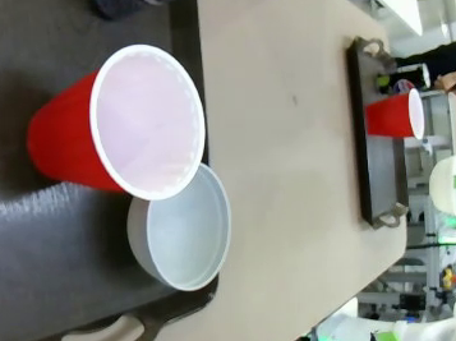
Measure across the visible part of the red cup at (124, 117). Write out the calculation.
True span ≈ 11.3 cm
Edge pixels: (50, 101), (205, 135)
Span in pixels = √((205 − 50)² + (135 − 101)²) = 159 px
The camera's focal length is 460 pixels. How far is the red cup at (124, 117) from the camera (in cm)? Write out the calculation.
Distance from the camera = focal length × true span ÷ span in pixels = 460 × 11.3 ÷ 159 = 32.7 cm
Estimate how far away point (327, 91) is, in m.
0.805
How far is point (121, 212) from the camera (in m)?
0.426
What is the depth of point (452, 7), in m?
3.580
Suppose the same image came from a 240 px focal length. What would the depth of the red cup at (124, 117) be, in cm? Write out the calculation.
Distance from the camera = focal length × true span ÷ span in pixels = 240 × 11.3 ÷ 159 = 17.1 cm
